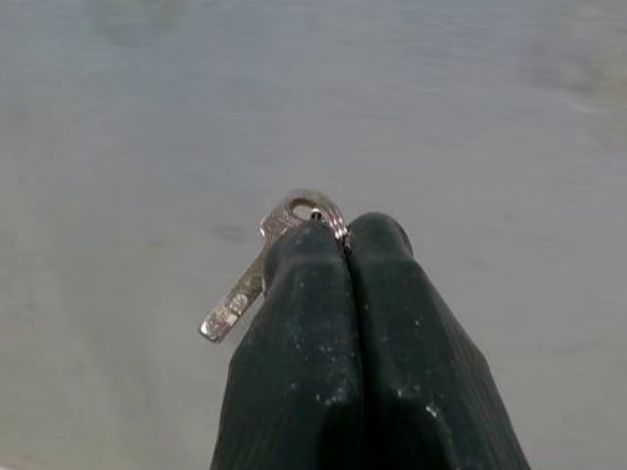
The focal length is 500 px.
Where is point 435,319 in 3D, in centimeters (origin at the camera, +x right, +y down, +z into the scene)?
(1.6, 1.1, 6.6)

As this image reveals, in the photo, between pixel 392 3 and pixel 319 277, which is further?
pixel 392 3

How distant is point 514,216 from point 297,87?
14.8 centimetres

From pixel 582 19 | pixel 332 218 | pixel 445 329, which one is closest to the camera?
pixel 445 329

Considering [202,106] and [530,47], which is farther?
[202,106]

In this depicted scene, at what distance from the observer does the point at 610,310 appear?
12.02 inches

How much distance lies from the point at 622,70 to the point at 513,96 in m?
0.049

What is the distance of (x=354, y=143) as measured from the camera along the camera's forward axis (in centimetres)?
30.3

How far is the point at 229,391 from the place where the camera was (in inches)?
2.44

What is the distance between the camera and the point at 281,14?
27.6 cm

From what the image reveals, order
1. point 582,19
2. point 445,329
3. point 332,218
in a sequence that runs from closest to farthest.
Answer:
1. point 445,329
2. point 332,218
3. point 582,19

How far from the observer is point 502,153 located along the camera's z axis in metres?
0.277

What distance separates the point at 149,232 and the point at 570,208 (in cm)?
29.6

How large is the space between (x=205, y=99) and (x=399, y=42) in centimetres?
12.8

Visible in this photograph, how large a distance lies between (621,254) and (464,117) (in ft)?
0.388

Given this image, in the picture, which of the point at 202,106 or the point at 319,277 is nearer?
the point at 319,277

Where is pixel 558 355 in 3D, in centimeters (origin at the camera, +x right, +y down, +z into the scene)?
(16.0, 7.8, 33.3)

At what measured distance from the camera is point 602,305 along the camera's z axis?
1.001ft

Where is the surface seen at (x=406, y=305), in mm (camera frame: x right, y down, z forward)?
(12, 9, 67)

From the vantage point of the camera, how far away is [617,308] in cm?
30.3

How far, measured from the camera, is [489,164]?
0.283m

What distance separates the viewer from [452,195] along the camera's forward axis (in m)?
0.299

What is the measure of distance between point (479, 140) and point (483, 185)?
1.07 inches
